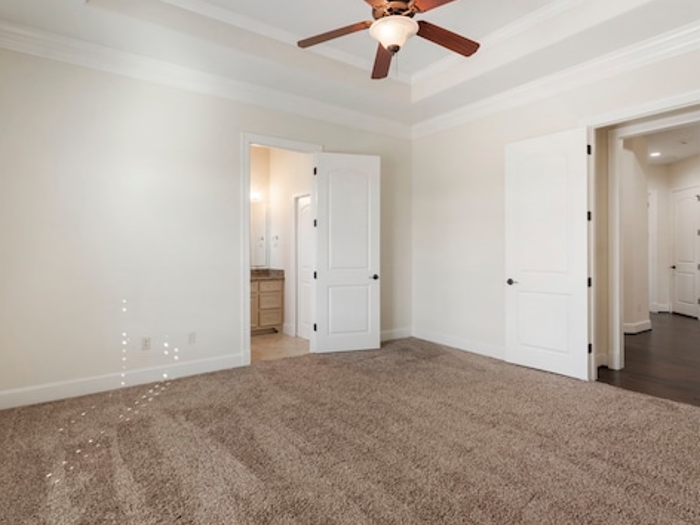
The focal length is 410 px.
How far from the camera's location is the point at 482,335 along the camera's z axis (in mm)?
4810

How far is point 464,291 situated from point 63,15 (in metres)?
4.63

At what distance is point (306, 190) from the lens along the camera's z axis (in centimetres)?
574

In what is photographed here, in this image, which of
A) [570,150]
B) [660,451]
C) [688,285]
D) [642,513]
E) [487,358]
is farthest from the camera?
[688,285]

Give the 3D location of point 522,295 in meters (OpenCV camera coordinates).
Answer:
(1.82, 0.34, 4.34)

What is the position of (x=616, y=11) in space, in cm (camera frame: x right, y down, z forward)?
(196, -186, 297)

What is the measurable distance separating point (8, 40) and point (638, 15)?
4.78 metres

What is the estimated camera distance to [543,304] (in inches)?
164

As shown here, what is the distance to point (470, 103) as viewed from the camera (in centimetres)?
473

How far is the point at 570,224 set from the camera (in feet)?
13.0

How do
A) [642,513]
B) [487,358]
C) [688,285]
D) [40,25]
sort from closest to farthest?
[642,513], [40,25], [487,358], [688,285]

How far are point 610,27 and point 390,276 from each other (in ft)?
11.4

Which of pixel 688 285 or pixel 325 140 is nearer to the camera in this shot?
pixel 325 140

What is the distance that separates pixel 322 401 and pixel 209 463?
1.14 meters

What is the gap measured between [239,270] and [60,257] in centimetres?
156

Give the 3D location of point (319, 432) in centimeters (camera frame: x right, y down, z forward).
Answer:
(-21, 114, 280)

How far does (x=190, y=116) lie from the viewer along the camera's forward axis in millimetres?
3978

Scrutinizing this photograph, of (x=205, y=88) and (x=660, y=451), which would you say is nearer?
(x=660, y=451)

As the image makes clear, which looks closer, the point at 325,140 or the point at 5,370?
the point at 5,370

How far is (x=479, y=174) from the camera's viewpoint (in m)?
4.80

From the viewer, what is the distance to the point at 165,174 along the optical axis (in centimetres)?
385

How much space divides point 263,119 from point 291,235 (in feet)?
6.73

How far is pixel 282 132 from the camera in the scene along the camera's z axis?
4.59 metres
